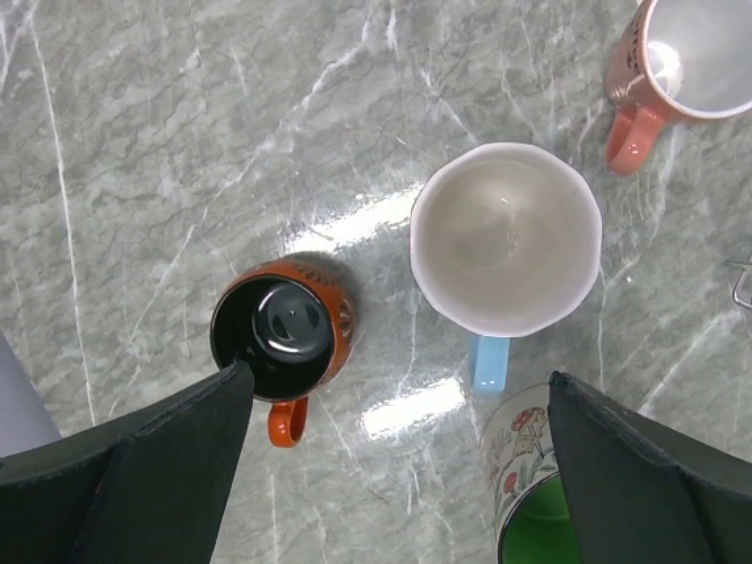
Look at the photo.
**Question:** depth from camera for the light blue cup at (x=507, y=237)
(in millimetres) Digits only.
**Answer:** 326

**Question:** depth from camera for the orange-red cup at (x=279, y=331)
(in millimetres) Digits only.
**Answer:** 332

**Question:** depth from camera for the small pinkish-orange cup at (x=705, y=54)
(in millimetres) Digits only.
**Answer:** 282

